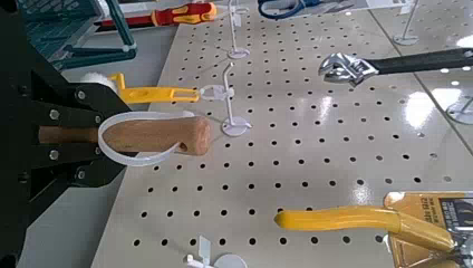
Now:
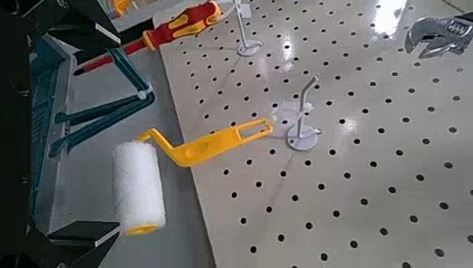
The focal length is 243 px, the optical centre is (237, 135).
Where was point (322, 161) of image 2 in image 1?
[239, 148]
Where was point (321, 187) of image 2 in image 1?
[227, 165]
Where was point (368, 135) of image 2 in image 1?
[285, 141]
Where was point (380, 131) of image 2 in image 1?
[297, 141]
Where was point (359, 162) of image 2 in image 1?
[266, 158]
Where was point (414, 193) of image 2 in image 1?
[292, 194]
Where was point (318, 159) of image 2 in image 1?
[237, 145]
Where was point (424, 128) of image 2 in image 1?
[331, 151]
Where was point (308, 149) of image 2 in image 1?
[234, 135]
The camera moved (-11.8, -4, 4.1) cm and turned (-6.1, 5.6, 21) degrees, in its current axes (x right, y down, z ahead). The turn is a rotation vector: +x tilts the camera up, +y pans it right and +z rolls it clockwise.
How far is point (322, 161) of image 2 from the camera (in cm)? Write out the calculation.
Match in image 1: (239, 148)
Lens distortion: small
With the camera's turn undone = (239, 148) rotated by (6.1, -5.6, -21) degrees = (216, 125)
Parallax in x = 216 − 322 = -106 px
Pixels from centre = 216 − 237 = -21 px
Depth = (focal length × move right − pixels from centre × move ahead) / parallax = (243 × (-11.8) − (-21) × 4.1) / (-106) = (-2867.4 − (-86.1)) / (-106) = -2781.3 / (-106) = 26.2 cm
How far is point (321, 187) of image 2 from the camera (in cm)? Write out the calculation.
Match in image 1: (227, 165)
Lens distortion: small
With the camera's turn undone = (227, 165) rotated by (6.1, -5.6, -21) degrees = (210, 146)
Parallax in x = 210 − 321 = -111 px
Pixels from centre = 210 − 237 = -27 px
Depth = (focal length × move right − pixels from centre × move ahead) / parallax = (243 × (-11.8) − (-27) × 4.1) / (-111) = (-2867.4 − (-110.7)) / (-111) = -2756.7 / (-111) = 24.8 cm
